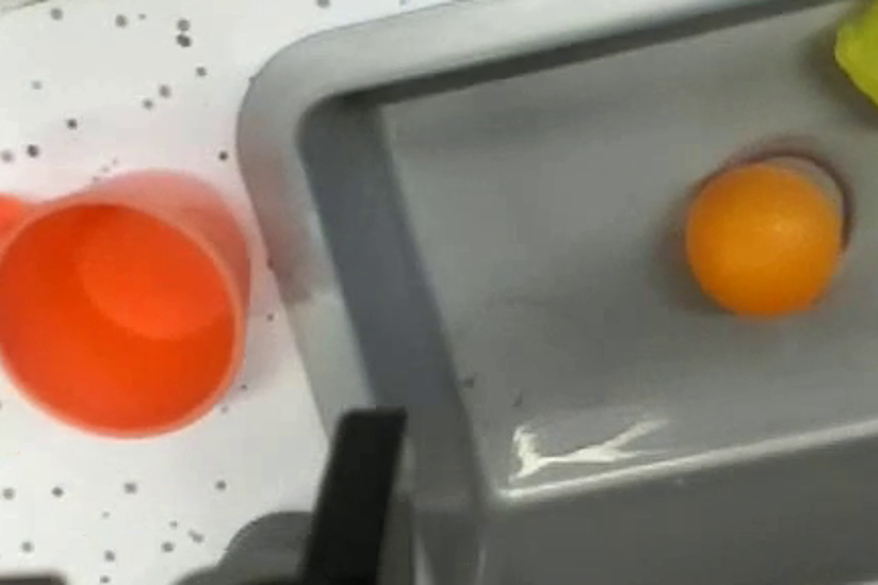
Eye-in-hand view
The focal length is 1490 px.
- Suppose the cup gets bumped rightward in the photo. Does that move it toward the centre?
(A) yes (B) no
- A
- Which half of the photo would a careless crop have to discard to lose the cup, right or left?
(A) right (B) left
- B
